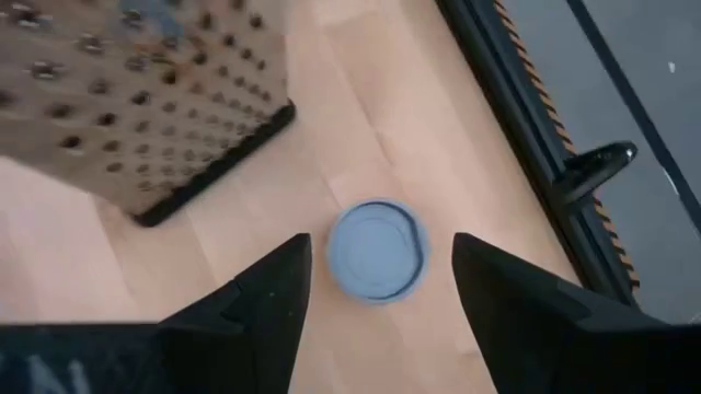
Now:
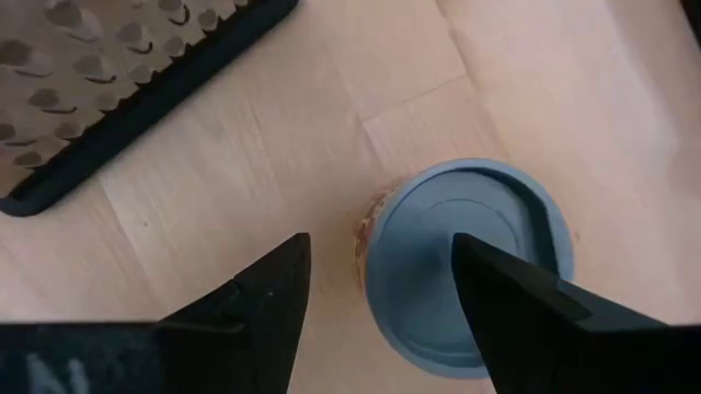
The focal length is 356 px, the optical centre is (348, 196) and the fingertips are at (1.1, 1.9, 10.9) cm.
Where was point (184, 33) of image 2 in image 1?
[231, 136]
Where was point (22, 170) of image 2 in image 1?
[147, 202]
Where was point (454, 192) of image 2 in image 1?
[370, 214]
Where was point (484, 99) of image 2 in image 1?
[394, 169]
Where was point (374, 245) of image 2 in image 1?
[331, 240]
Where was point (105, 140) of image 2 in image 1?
[189, 189]
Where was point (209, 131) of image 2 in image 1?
[246, 185]
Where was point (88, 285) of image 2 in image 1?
[178, 268]
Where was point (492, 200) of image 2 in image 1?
[390, 219]
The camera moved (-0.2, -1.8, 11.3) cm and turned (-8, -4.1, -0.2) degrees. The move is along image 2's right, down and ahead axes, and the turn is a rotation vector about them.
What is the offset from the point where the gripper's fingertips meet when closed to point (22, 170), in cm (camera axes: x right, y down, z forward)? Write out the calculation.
Same point in image 1: (147, 202)
Lens distortion: small
Corrected for the turn = (147, 202) rotated by (8, 4.1, 0.2) degrees = (178, 152)
Shift in x = 178 - 22 = 156 px
Pixels from centre = 178 - 348 = -170 px
Depth = (focal length * move right - pixels from centre * move ahead) / shift = (356 * (-0.2) - (-170) * 11.3) / 156 = (-71.2 - (-1921)) / 156 = 1849.8 / 156 = 11.9 cm
Right of the camera: about -11.1 cm
Down from the camera: about -0.9 cm
From the fingertips = (right, down, depth) - fingertips = (-11.1, -0.9, 11.9) - (1.1, 1.9, 10.9) = (-12.2, -2.8, 1.0) cm
Between the fingers? no
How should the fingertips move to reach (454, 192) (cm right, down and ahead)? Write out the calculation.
Same point in image 1: (370, 214)
Lens distortion: small
Corrected for the turn = (370, 214) rotated by (8, 4.1, 0.2) degrees = (396, 164)
Shift in x = 396 - 454 = -58 px
Pixels from centre = 396 - 348 = 48 px
Depth = (focal length * move right - pixels from centre * move ahead) / shift = (356 * (-0.2) - 48 * 11.3) / (-58) = (-71.2 - 542.4) / (-58) = -613.6 / (-58) = 10.6 cm
Right of the camera = (x - centre x) * depth / focal length = (454 - 348) * 10.6 / 356 = 3.2 cm
Down from the camera = (y - centre y) * depth / focal length = (192 - 196) * 10.6 / 356 = -0.1 cm
From the fingertips = (right, down, depth) - fingertips = (3.2, -0.1, 10.6) - (1.1, 1.9, 10.9) = (2.1, -2.0, -0.3) cm
Between the fingers? no
